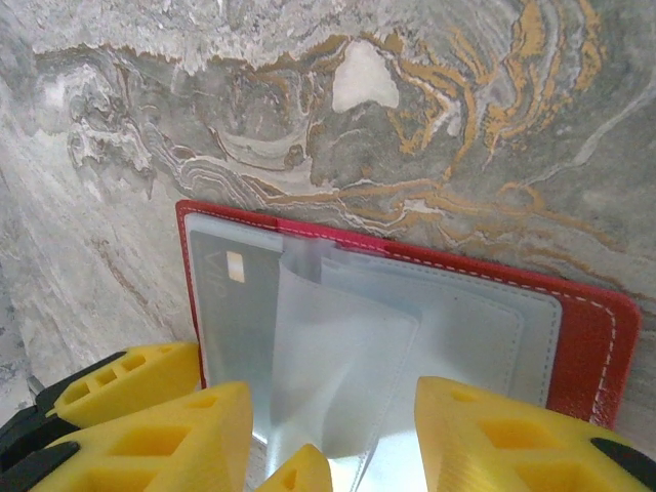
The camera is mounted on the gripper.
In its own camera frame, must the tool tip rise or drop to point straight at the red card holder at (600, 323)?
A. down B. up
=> B
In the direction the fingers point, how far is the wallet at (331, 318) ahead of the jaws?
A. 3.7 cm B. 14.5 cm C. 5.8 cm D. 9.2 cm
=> A
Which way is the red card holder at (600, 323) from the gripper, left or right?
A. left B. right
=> B
